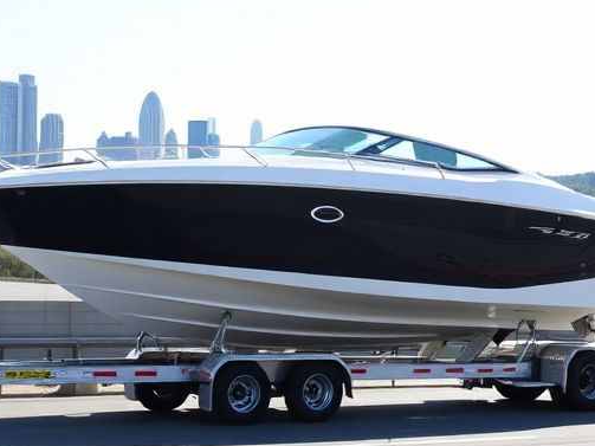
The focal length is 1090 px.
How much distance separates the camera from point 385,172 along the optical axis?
13.5 metres

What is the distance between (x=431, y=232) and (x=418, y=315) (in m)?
1.33

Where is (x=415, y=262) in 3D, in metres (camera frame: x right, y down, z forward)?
(1.49, 0.49, 13.74)

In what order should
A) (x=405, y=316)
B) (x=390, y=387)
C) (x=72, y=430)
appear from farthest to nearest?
(x=390, y=387) → (x=405, y=316) → (x=72, y=430)

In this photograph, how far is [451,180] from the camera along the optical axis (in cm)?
1383

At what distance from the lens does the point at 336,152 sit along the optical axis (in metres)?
13.8

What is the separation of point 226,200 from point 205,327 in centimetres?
175

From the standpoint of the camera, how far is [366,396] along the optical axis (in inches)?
680

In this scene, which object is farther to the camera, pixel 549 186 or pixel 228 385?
pixel 549 186

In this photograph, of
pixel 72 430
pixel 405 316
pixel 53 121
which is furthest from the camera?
pixel 53 121

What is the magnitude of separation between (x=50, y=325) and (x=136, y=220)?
34.1 ft

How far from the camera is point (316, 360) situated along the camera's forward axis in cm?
1304

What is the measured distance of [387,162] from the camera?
45.4 ft

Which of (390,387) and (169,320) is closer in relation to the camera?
(169,320)

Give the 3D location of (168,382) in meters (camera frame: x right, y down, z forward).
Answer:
(-1.53, 1.89, 12.89)

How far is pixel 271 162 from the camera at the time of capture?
1306 cm

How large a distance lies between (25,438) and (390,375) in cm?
466

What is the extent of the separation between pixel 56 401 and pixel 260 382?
423 cm

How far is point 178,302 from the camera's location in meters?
13.0

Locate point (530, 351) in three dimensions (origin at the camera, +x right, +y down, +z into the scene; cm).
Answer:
(329, 182, 1538)

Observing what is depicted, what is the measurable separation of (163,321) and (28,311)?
31.2ft

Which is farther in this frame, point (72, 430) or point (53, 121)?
point (53, 121)

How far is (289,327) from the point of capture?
13.8 meters
